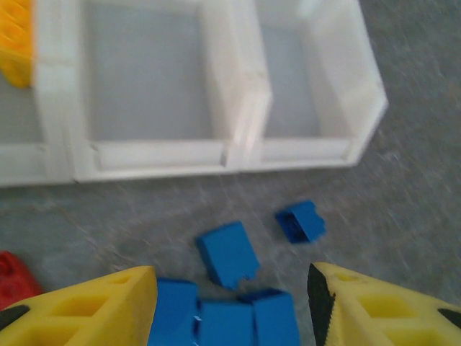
Move the end effector until it points at the blue lego @ (171, 329) — how far in each direction, sideways and vertical (centimetres)? left 3.8; down 9.8
my fingertips and the small blue plastic brick @ (229, 259), less than 7 centimetres apart? no
